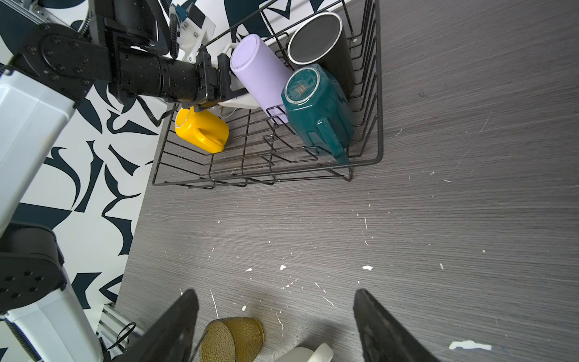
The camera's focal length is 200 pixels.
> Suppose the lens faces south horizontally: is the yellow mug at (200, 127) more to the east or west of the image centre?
east
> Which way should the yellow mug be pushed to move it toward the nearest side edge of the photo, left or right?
left
